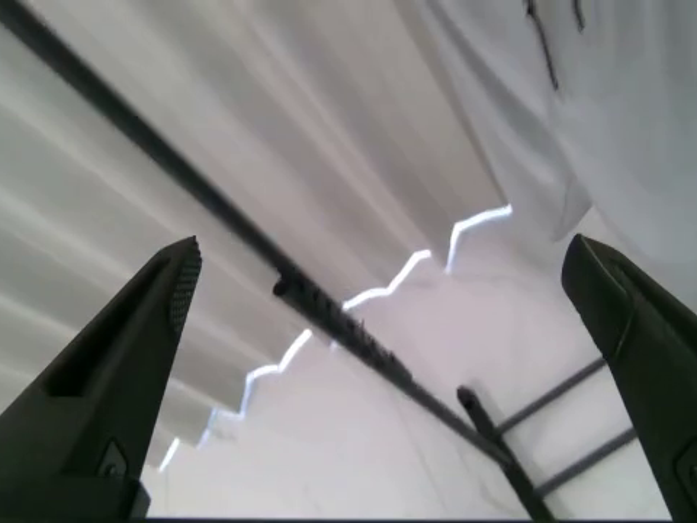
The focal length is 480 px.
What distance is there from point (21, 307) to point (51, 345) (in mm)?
139

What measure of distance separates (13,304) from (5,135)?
40.7 cm

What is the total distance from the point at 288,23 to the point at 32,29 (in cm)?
72.0

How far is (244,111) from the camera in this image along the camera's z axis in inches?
39.09

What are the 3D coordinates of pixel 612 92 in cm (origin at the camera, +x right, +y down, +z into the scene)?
(26.1, -16.7, 46.6)

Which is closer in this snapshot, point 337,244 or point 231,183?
point 231,183

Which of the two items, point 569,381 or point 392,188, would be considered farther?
point 392,188

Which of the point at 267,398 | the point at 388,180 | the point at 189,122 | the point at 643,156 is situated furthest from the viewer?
the point at 267,398

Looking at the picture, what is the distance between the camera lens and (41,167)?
0.93 m

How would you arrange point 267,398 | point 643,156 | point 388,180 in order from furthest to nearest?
point 267,398 → point 388,180 → point 643,156

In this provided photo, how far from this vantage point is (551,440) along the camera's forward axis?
3.151 feet

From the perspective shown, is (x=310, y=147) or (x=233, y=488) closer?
(x=310, y=147)

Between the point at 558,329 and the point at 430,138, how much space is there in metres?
0.55

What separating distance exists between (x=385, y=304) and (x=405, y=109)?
58.0 centimetres

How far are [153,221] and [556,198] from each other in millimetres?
840

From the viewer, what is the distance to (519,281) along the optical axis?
1216mm

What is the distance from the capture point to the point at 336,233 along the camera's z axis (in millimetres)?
1262

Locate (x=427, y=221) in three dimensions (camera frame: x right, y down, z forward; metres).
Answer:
(0.223, -0.112, 1.332)

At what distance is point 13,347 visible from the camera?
1133 millimetres

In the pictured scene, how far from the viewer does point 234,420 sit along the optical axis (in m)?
1.48

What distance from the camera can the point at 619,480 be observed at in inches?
33.93

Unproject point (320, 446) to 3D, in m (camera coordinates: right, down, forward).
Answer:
(-0.075, 0.496, 1.260)

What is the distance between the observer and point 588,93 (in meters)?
0.48
